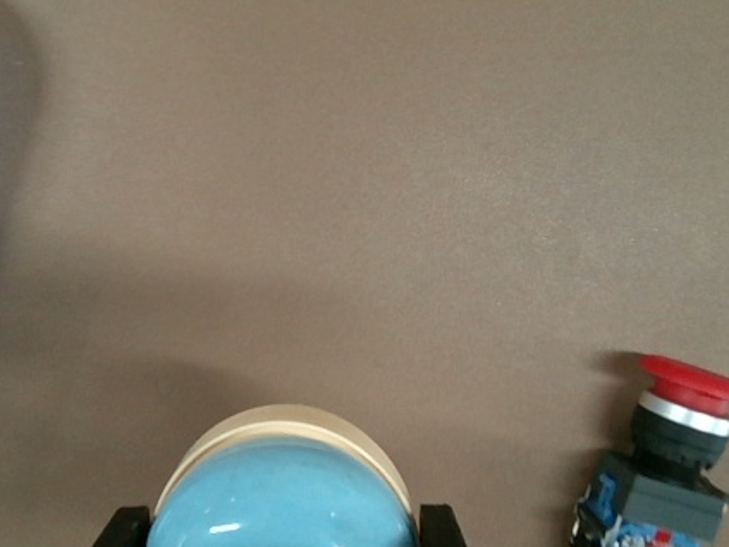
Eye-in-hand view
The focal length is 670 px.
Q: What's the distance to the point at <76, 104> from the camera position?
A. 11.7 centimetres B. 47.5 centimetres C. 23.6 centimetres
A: C
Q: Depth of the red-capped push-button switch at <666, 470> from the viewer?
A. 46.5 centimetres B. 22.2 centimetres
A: B
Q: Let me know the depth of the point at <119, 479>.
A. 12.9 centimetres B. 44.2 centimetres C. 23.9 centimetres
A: C
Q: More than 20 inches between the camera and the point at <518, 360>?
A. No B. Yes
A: A
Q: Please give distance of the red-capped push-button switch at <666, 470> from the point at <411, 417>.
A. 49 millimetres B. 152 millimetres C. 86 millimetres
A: C
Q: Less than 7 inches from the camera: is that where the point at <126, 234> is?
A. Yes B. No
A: B
